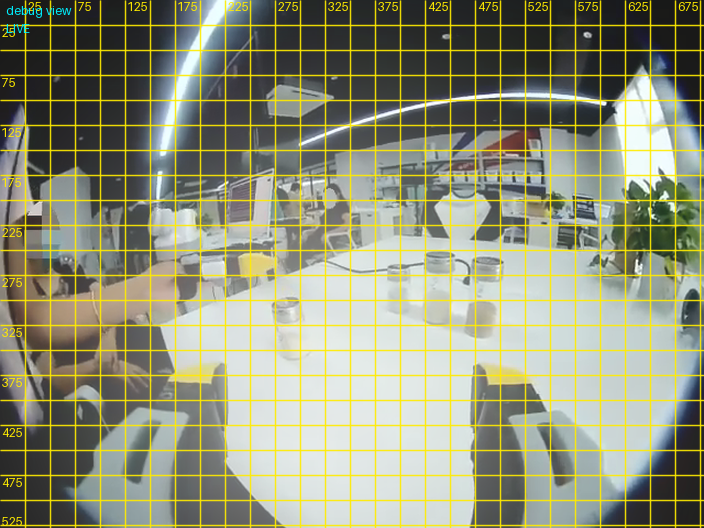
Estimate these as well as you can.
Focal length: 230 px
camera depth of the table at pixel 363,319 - 1.4 feet
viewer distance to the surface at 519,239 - 10.9 feet
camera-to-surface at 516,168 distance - 11.6 feet
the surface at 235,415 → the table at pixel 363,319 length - 0.9 feet
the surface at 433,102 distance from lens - 9.6 feet
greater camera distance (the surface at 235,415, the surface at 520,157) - the surface at 520,157
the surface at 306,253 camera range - 7.6 feet
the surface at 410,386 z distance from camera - 0.8 feet
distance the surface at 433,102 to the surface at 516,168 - 7.4 feet
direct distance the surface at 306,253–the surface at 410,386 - 7.0 feet
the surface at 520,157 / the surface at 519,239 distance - 5.8 feet
